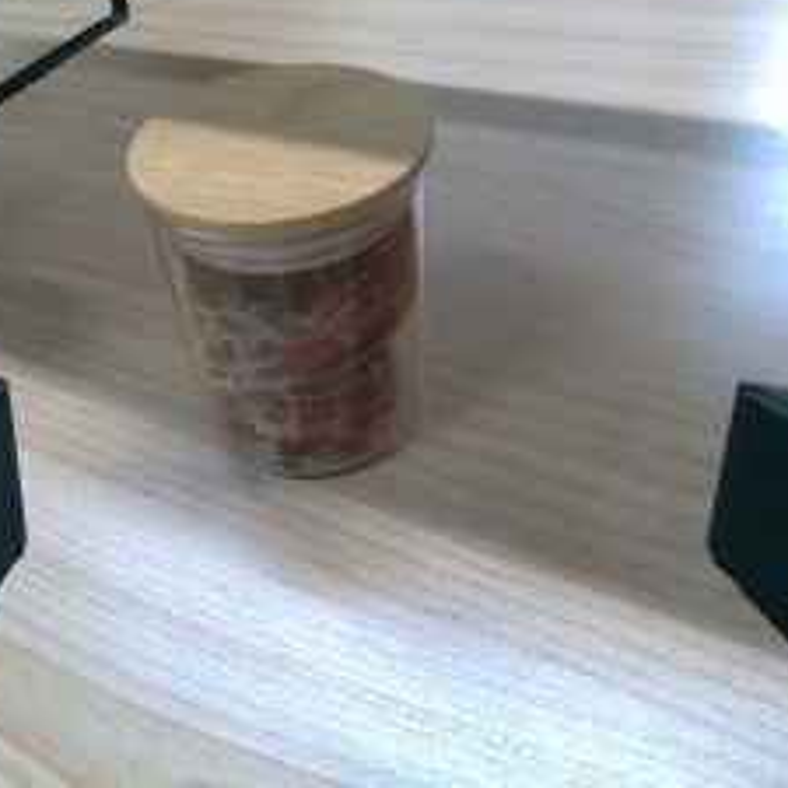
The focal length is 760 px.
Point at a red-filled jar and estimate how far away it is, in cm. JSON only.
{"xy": [299, 271], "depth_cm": 15.0}
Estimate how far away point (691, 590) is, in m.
0.162
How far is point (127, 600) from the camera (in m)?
0.178
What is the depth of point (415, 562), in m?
0.175
